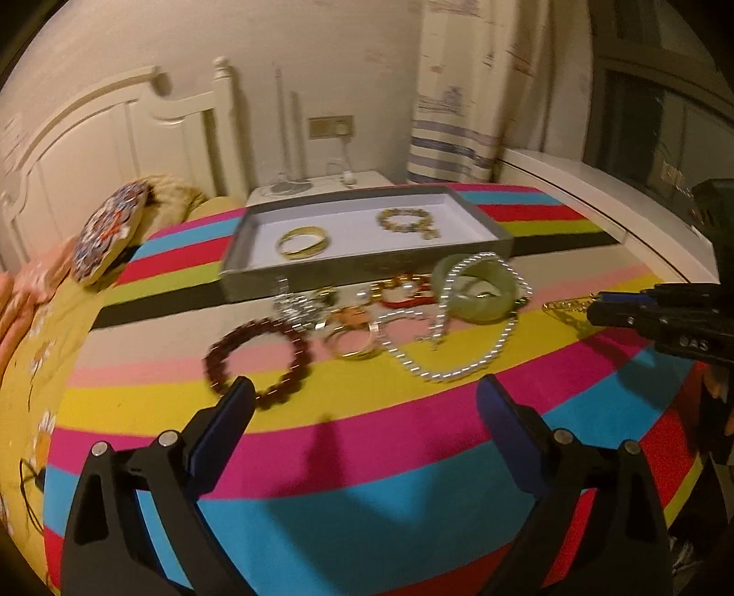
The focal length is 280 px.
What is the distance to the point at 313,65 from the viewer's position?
2.461ft

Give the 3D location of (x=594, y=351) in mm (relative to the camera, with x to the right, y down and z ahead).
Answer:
(200, 43, 184)

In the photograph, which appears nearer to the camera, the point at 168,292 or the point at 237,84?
the point at 168,292

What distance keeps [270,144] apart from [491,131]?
2.578 feet

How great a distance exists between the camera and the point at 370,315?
227mm

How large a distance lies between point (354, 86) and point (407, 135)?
306 mm

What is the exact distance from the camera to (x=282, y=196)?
869 mm

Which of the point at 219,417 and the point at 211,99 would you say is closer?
the point at 219,417

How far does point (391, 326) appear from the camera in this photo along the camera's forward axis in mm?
220

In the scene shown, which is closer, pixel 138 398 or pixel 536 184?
pixel 138 398

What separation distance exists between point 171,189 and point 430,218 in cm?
91.4

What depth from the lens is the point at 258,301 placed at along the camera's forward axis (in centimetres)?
24.6

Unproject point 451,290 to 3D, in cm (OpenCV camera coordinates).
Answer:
(6.7, -0.8, 21.3)

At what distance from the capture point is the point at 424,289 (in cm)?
24.8

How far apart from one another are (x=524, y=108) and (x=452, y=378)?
75.0cm

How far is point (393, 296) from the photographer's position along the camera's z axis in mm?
245

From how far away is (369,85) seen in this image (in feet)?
2.783

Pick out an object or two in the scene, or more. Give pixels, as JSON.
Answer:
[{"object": "dark red bead bracelet", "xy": [257, 357]}]
